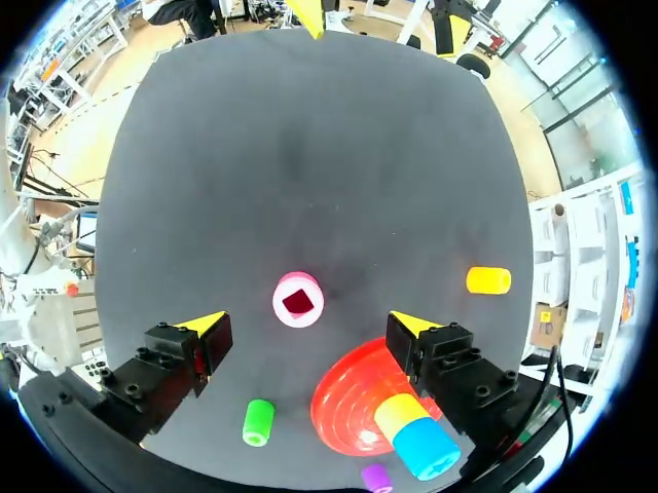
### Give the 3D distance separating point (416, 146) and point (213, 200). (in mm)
234 millimetres

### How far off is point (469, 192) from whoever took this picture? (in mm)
221 millimetres

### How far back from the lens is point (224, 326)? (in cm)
9.9 centimetres

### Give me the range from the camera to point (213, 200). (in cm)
19.6 centimetres

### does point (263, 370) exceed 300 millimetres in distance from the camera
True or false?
false

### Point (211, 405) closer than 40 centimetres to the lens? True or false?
true

